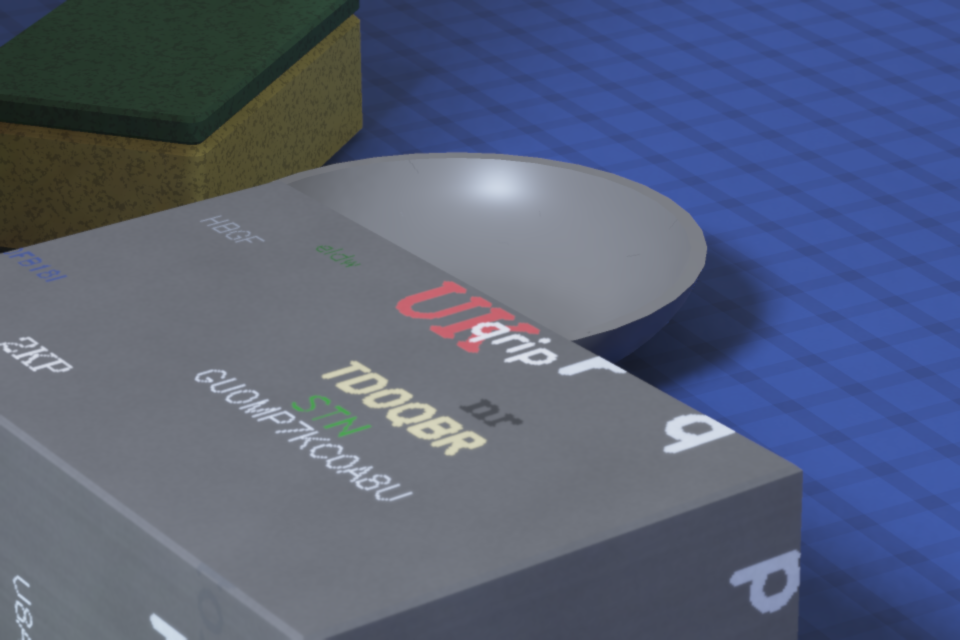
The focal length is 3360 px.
Input: Quick one: depth of the spot at (641,635)? A rough figure will do. Say it as you would aloud.
Output: Forty-four centimetres
Input: Camera-to-spot at (509,258) range? A rough figure will do. Say it as you would aloud.
Output: Sixty-six centimetres
Input: Work out how far the spot at (360,307) is from the spot at (549,320). A rough figure will do. Say it as you would aloud.
Output: Fifteen centimetres
Input: The spot at (449,465) closer than 20 centimetres to the lens? (Y/N)
Output: N
Input: how far is the spot at (509,258) from the spot at (368,308) in real life
A rough figure will do. Say it as you would aloud.
Output: Seventeen centimetres
Input: Depth to the spot at (549,320), please. A rough figure will do. Say it as you would aloud.
Output: Sixty-four centimetres
Input: 40 centimetres: is the spot at (368,308) farther than that from the camera? (Y/N)
Output: Y
